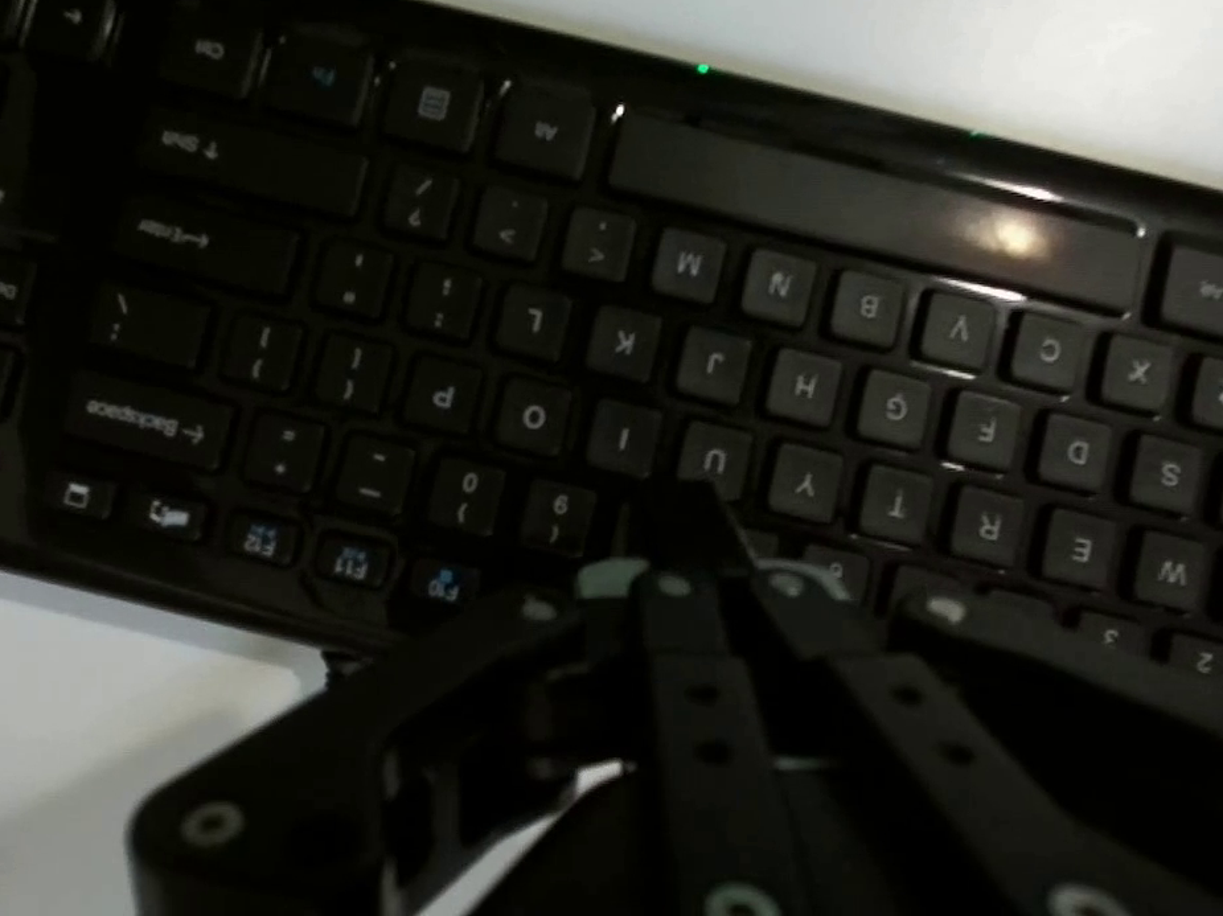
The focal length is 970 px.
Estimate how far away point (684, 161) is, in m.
0.199
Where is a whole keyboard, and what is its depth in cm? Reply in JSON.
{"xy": [214, 290], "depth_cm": 20.1}
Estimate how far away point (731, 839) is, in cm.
7.5
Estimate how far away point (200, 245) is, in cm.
19.8
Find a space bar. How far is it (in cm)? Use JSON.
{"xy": [1055, 257], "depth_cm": 19.9}
